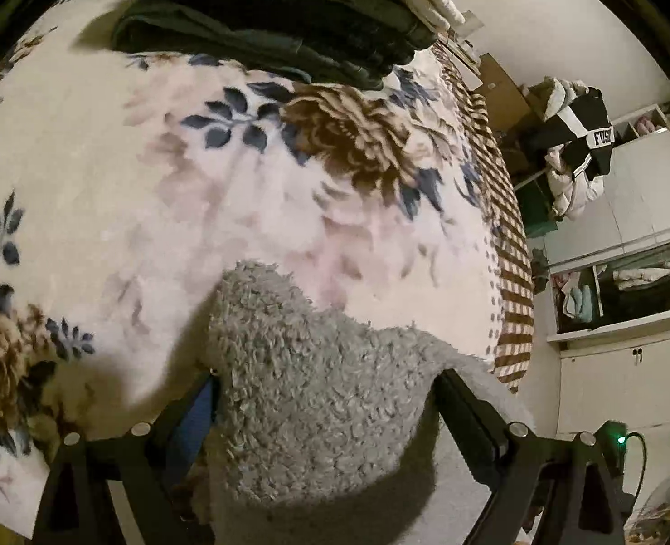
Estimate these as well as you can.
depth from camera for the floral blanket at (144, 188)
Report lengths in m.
about 0.139 metres
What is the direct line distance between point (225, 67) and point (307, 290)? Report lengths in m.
about 0.214 metres
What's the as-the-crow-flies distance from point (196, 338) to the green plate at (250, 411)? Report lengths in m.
not in frame
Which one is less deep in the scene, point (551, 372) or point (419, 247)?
point (419, 247)
